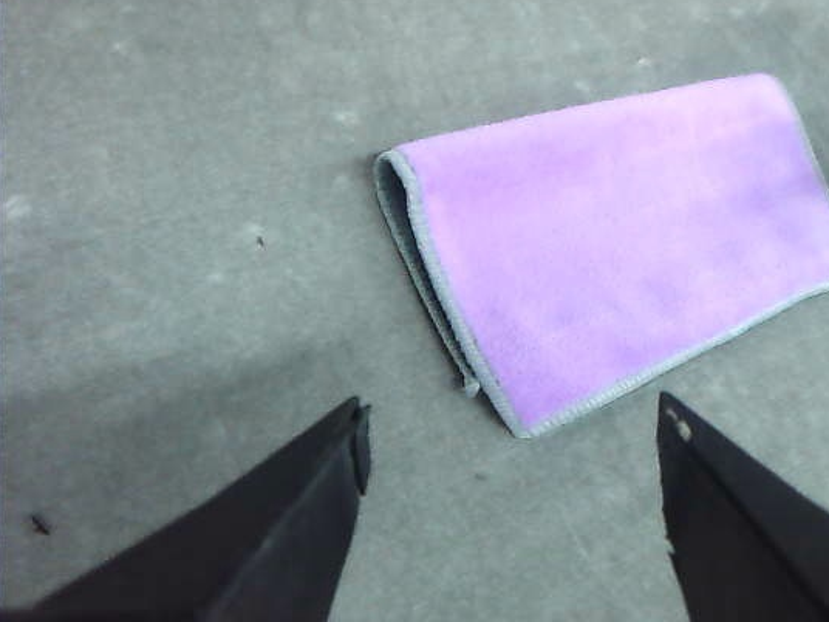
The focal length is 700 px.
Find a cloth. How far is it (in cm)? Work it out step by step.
Location: (591, 243)
Opposite edges: (566, 109), (678, 362)
Size in pixels = sqrt((678 - 566)^2 + (362 - 109)^2) = 277 px
True size: about 12.7 cm
Depth = focal length * true size / size in pixels = 700 * 12.7 / 277 = 32.1 cm
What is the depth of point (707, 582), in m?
0.102
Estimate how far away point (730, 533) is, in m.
0.093
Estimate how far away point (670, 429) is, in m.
0.117
